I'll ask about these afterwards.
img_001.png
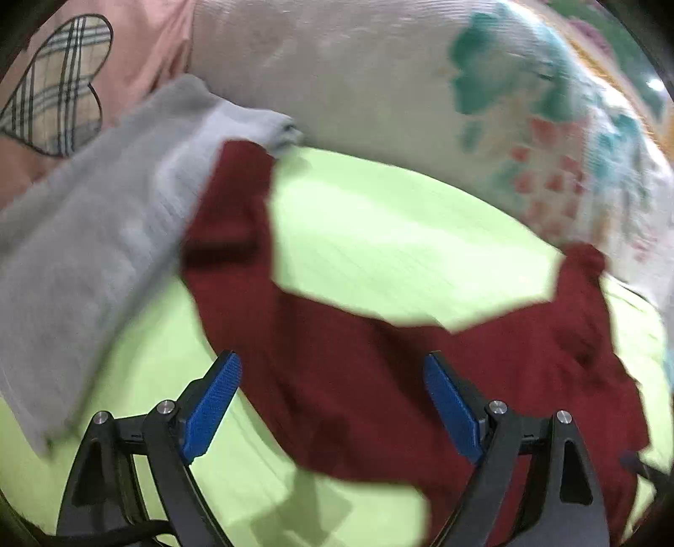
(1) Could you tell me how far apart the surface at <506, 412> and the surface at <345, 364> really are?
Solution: about 144 mm
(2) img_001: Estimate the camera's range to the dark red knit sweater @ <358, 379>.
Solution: about 191 mm
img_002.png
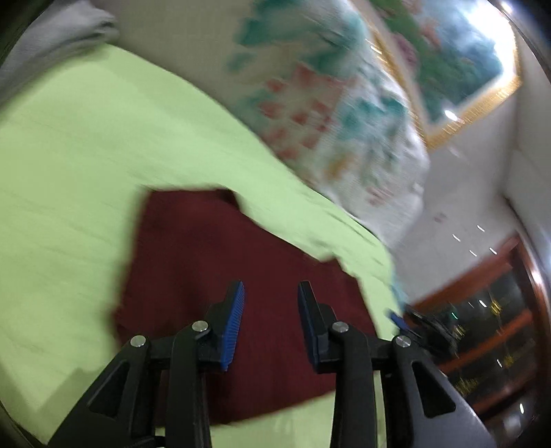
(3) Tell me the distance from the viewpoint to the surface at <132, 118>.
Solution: about 218 mm
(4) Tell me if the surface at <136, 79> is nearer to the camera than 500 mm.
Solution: yep
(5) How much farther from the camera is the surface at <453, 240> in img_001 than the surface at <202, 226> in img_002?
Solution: 60 mm
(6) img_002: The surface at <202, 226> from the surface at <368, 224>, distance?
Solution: about 763 mm
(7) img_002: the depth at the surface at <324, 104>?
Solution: about 407 mm
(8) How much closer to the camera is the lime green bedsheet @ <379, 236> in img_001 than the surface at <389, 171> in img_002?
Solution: 385 mm
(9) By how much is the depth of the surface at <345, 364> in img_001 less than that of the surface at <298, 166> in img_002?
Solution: 346 mm
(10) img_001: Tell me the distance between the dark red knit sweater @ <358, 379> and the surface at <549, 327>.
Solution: about 265 mm
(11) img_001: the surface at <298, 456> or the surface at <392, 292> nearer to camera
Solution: the surface at <298, 456>
